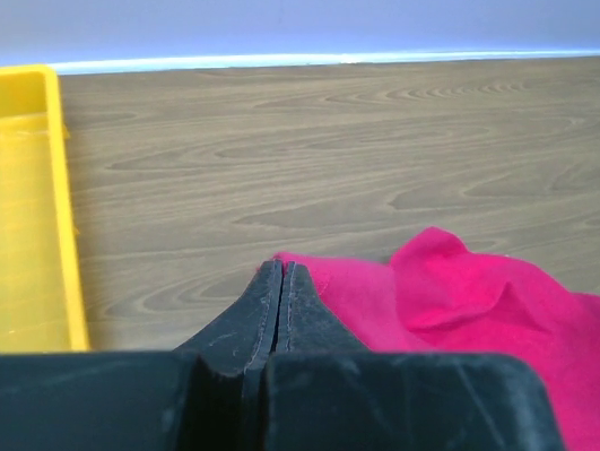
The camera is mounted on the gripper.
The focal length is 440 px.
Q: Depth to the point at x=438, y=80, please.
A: The point at x=438, y=80 sits about 65.8 cm away.
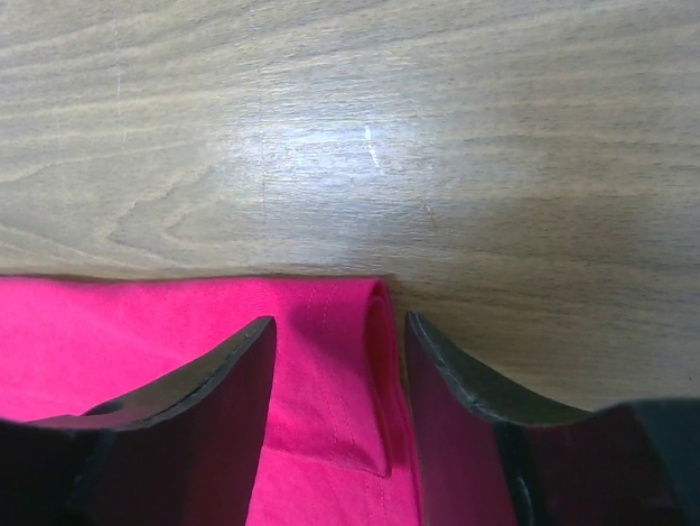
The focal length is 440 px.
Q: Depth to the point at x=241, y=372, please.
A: The point at x=241, y=372 sits about 10.2 cm away.
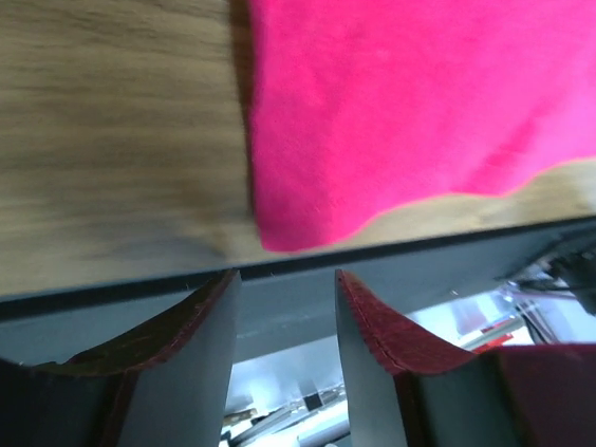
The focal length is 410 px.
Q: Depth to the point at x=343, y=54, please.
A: The point at x=343, y=54 sits about 8.4 cm away.
